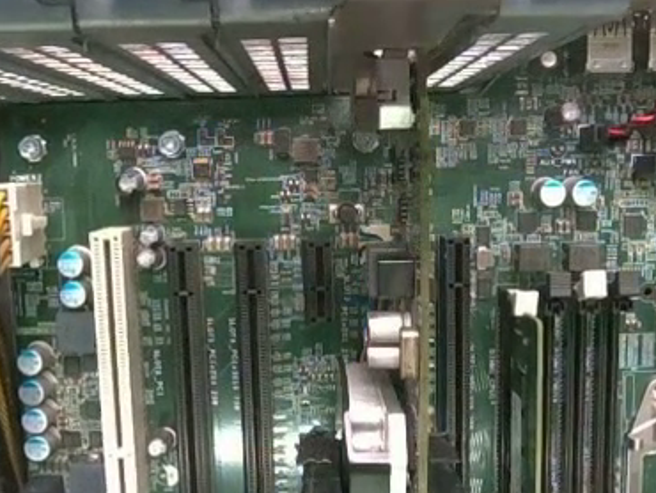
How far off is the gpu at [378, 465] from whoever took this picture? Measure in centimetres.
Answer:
12.4 centimetres.
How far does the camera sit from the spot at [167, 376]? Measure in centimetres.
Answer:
21.8 centimetres.
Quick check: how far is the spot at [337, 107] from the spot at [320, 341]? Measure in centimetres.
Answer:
7.2 centimetres.
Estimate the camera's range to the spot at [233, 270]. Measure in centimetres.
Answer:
21.6 centimetres.
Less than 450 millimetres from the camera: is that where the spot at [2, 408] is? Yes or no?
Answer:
Yes.
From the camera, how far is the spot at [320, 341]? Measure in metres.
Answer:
0.219 metres.
